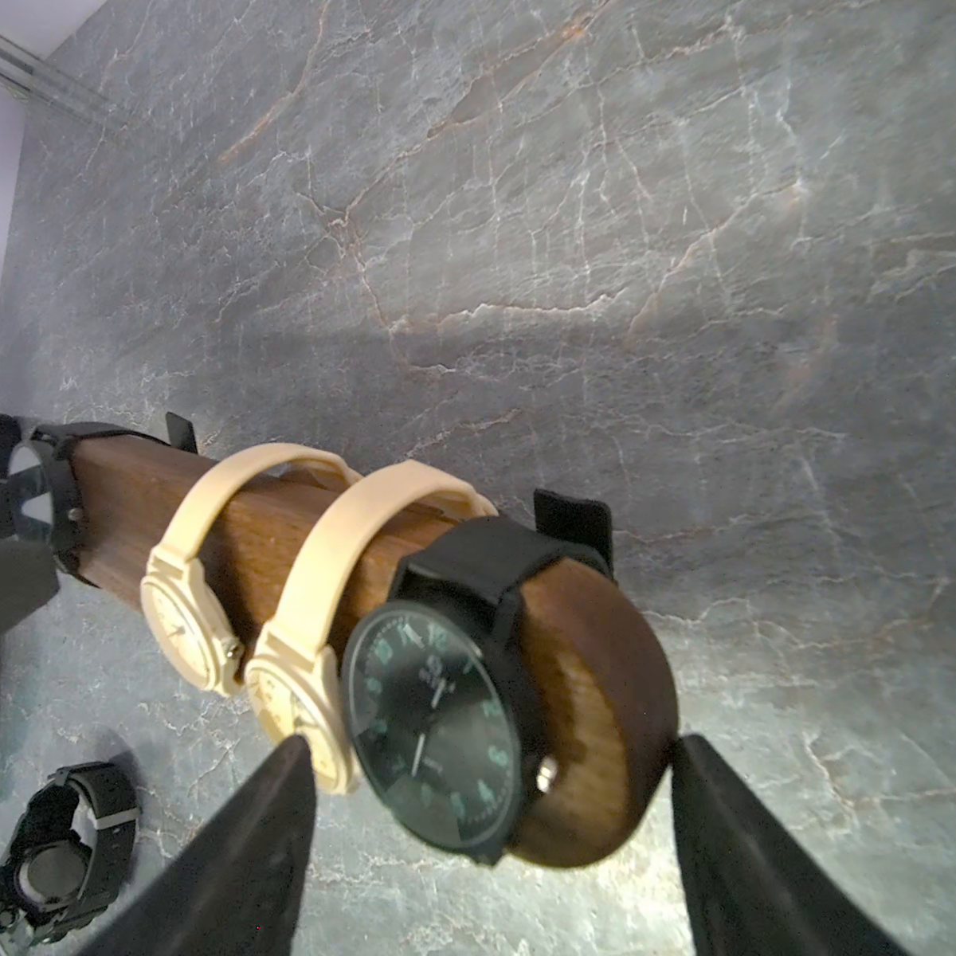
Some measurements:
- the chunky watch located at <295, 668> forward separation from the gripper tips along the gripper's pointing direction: 0.016 meters
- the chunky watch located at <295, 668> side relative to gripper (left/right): Left
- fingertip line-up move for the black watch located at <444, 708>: Left 0.008 meters, then up 0.015 meters
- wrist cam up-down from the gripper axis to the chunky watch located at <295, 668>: Up 0.006 meters
